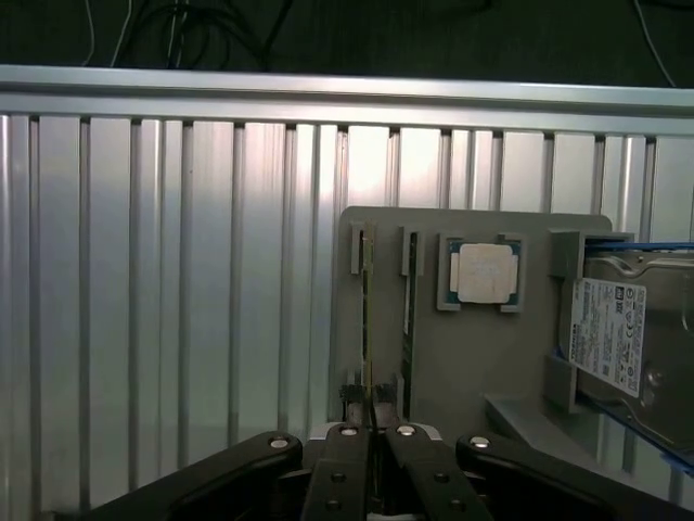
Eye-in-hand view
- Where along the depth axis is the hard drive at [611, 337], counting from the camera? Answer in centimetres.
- About 25.6 centimetres
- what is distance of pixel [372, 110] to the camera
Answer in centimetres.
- About 32.8 centimetres
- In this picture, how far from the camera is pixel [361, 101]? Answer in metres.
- About 0.328 metres
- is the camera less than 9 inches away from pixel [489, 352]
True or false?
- False
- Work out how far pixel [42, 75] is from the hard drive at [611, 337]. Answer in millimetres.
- About 442 millimetres
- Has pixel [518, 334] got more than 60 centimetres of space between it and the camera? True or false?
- False
